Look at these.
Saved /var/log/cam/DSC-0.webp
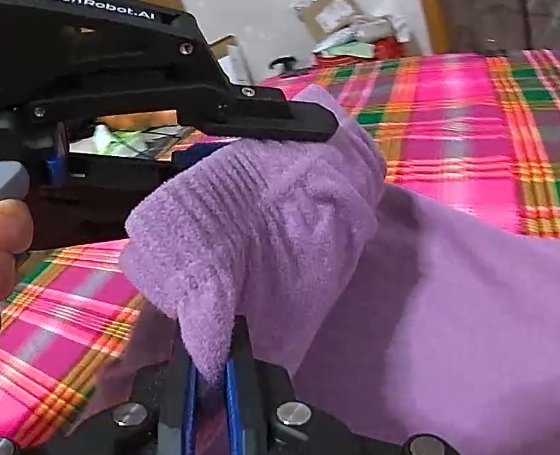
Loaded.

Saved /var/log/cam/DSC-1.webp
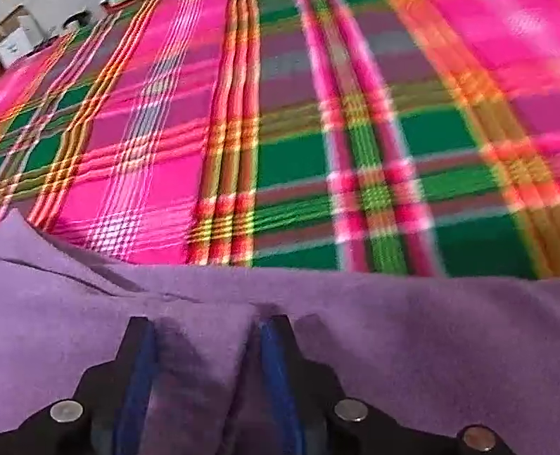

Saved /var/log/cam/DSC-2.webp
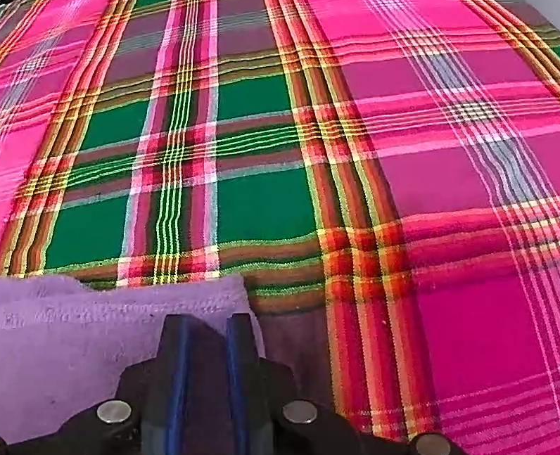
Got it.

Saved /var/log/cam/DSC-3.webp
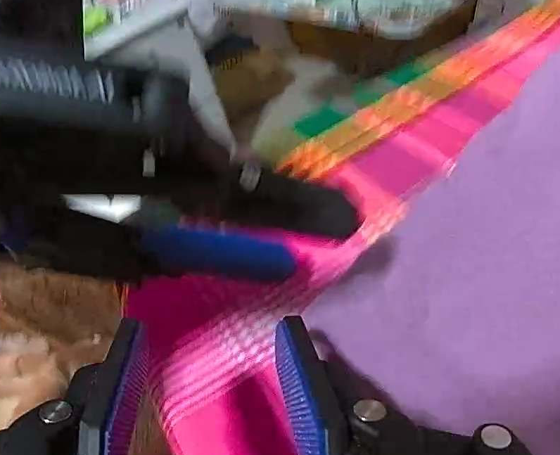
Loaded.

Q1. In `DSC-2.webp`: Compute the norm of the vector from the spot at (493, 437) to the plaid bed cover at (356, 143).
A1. 12.7 cm

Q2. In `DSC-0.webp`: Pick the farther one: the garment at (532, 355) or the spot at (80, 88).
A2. The garment at (532, 355)

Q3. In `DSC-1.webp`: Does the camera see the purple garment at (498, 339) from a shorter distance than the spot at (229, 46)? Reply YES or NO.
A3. YES

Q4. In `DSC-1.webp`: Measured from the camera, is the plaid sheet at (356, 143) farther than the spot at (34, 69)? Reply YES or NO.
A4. NO

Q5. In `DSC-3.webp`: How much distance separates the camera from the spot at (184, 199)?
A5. 11.5 cm

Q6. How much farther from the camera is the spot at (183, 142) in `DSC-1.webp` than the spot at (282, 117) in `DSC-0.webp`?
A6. 9.4 cm

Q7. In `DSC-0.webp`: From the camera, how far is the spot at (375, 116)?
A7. 46.1 cm

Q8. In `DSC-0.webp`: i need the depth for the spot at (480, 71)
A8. 50.0 cm

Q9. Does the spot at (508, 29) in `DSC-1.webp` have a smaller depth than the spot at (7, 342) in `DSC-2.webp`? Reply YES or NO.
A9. NO

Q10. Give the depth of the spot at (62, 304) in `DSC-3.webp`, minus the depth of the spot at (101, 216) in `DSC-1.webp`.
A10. 28.8 cm

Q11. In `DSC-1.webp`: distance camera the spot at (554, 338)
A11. 10.9 cm

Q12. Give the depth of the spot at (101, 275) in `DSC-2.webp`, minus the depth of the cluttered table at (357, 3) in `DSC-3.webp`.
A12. -58.1 cm

